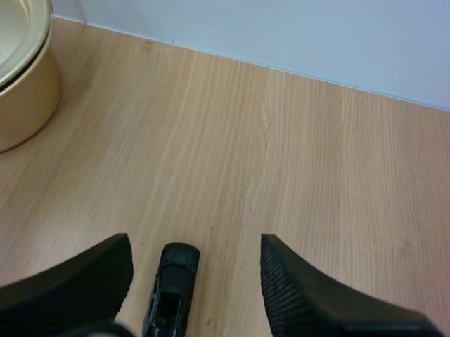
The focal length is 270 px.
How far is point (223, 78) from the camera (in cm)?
28.2
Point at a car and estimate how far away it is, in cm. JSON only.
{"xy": [171, 288], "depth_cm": 17.5}
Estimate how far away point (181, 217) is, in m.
0.218
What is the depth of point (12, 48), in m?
0.179
